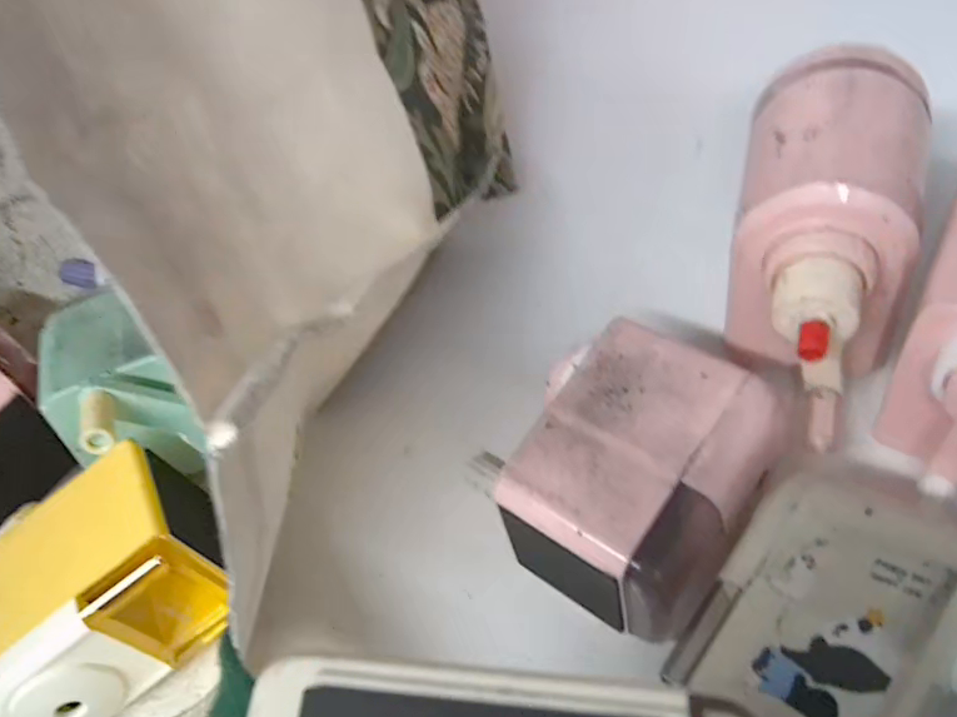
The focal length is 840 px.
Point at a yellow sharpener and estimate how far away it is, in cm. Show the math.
Location: (104, 569)
Endpoints: (27, 509), (155, 684)
Size in pixels = √((155 - 27)² + (684 - 509)²) = 217 px
Physical size ≈ 7.1 cm
Depth = focal length × physical size / size in pixels = 840 × 7.1 / 217 = 27.5 cm
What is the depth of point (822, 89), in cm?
26.1
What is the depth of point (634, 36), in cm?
42.6
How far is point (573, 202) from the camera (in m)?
0.38
